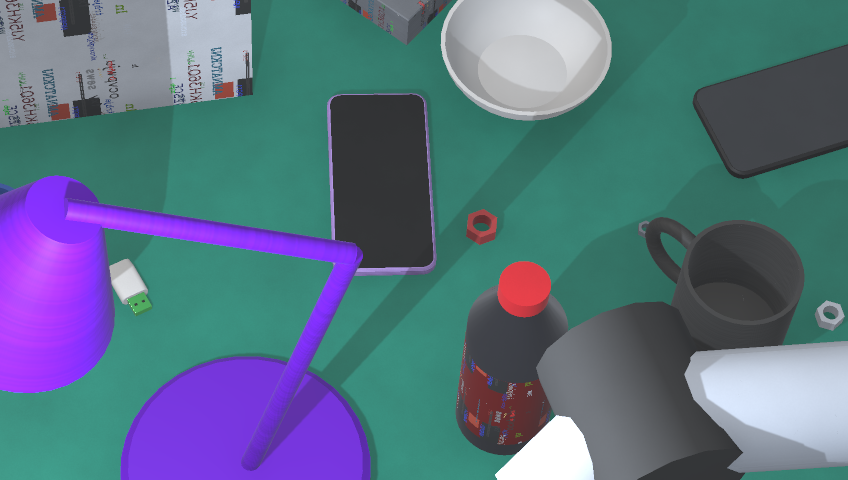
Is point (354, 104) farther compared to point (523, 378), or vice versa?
point (354, 104)

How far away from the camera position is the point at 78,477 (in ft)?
4.776

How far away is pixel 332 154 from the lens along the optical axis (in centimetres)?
157.9

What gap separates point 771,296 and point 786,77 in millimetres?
182

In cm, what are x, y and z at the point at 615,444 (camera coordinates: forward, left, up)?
(109.0, -8.9, -9.5)

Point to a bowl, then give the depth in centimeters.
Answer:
(526, 54), 163.5 centimeters

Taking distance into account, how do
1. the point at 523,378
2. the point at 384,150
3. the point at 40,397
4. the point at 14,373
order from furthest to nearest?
1. the point at 384,150
2. the point at 40,397
3. the point at 523,378
4. the point at 14,373

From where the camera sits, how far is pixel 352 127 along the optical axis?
1.591 metres

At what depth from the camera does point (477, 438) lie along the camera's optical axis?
1470mm

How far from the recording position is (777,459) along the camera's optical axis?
110.1 cm

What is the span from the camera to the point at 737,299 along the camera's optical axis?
154.1cm

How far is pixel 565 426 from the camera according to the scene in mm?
1114

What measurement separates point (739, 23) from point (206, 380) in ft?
1.552

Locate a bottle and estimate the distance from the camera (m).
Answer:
(508,360), 1.378 m

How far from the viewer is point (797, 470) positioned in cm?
148.3

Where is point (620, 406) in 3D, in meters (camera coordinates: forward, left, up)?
(1.094, -0.092, -0.078)

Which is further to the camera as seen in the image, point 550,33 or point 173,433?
point 550,33

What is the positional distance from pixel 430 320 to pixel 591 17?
253mm

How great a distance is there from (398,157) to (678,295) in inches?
8.74
